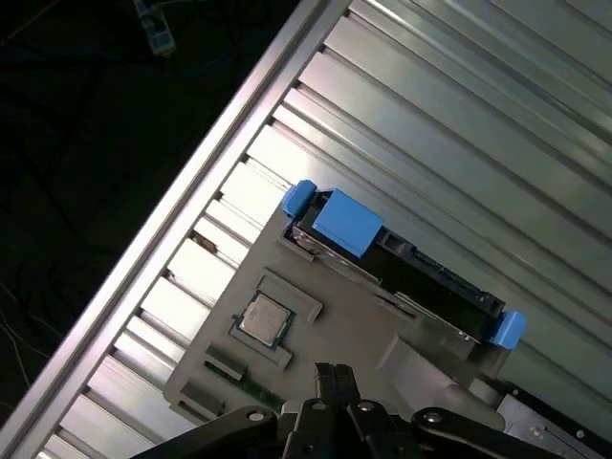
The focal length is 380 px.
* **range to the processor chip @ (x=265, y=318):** 306 mm
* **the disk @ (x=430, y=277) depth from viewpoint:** 171 mm
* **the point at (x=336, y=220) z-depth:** 166 mm
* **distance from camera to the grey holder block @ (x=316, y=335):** 315 mm
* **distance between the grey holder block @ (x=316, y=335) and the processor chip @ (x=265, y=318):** 45 mm
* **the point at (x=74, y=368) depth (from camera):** 318 mm
